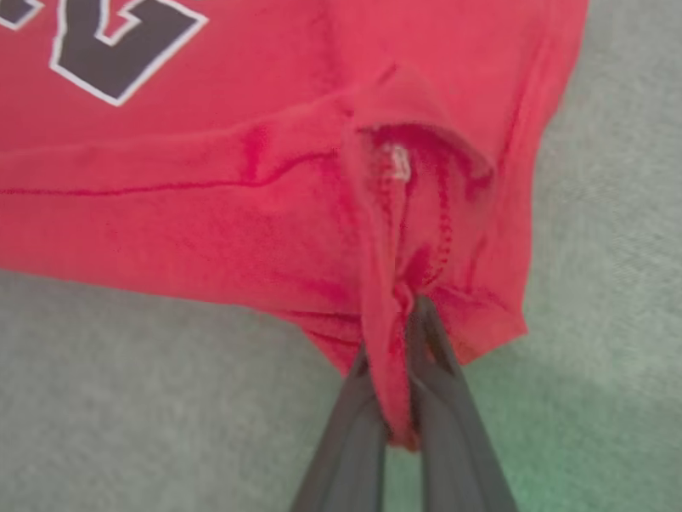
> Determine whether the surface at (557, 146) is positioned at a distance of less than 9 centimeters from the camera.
no
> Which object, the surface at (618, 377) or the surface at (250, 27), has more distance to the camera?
the surface at (250, 27)
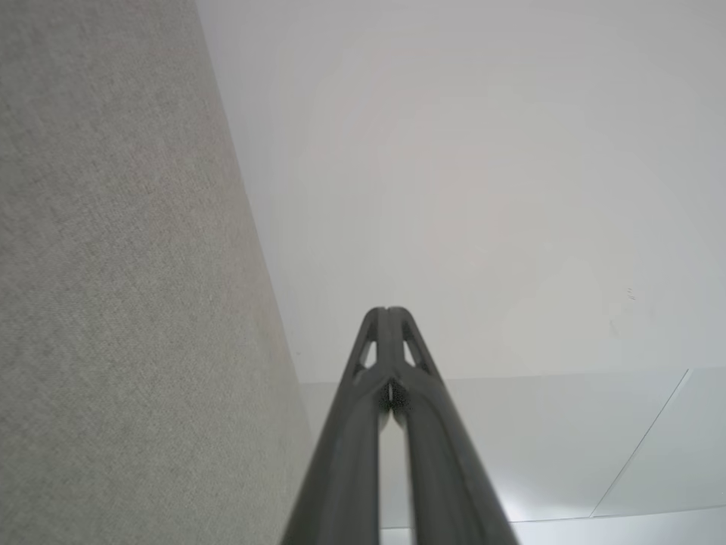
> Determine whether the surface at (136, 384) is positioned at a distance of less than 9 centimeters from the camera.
no
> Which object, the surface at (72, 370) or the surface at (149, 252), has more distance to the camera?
the surface at (149, 252)
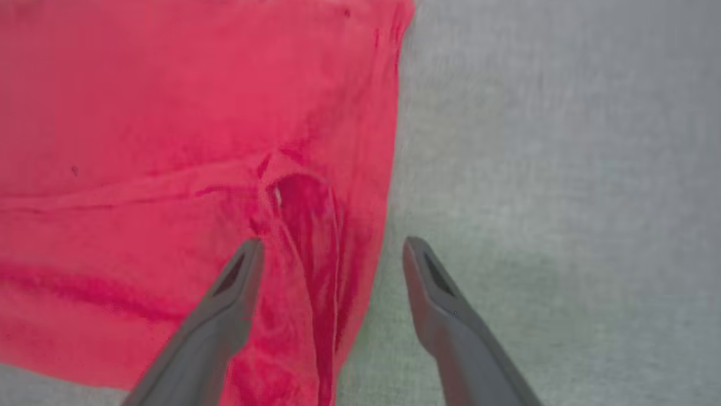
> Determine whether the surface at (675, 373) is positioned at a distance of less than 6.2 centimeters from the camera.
no
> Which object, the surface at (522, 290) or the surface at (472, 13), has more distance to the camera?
the surface at (472, 13)
